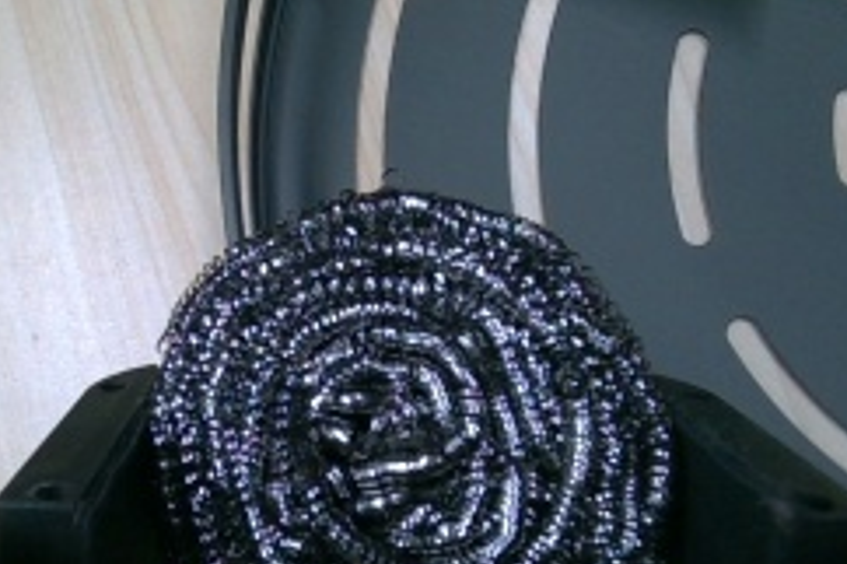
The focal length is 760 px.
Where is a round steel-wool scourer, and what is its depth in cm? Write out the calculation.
Position in the image: (414, 422)
Endpoints: (173, 547), (638, 353)
Apparent size = sqrt((638 - 173)^2 + (547 - 353)^2) = 504 px
Physical size: about 5.2 cm
Distance = focal length * physical size / apparent size = 760 * 5.2 / 504 = 7.8 cm
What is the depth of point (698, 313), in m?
0.186
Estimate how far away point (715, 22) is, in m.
0.192
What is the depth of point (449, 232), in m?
0.078
